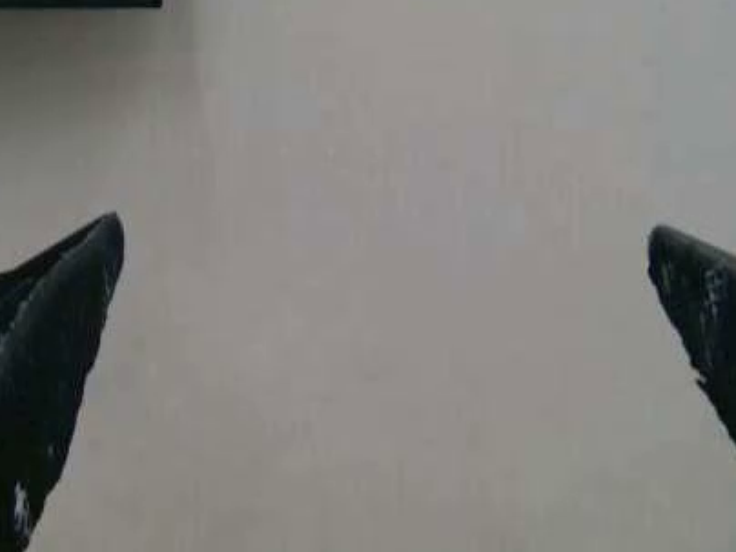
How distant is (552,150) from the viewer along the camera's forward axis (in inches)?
13.24

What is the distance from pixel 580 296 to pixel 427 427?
115 mm

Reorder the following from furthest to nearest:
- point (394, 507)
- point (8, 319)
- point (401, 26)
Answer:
point (394, 507) > point (401, 26) > point (8, 319)

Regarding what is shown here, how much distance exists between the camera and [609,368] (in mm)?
387

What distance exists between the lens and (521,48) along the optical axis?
0.316 metres

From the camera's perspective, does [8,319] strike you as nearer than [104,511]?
Yes

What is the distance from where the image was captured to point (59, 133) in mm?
329

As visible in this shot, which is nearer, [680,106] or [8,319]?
[8,319]

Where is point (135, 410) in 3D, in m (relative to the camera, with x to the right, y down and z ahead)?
(-0.159, 0.069, 0.398)

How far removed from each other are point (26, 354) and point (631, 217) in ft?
1.112

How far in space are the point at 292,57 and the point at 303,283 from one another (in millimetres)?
104

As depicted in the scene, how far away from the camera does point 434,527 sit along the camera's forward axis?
16.94 inches

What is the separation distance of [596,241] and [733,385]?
10.49 inches

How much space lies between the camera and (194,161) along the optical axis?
1.097ft

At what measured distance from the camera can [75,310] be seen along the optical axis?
0.306 feet

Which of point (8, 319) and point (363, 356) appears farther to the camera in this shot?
point (363, 356)

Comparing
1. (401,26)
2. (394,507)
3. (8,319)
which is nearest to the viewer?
(8,319)

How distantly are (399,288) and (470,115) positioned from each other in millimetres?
89

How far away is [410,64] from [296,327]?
0.140 meters

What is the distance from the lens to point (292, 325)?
0.373 metres

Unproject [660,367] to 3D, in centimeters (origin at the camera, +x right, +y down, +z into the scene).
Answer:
(18.1, 4.2, 38.8)

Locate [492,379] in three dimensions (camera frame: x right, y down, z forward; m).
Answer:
(0.078, 0.049, 0.388)

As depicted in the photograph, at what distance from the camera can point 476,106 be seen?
1.070 feet
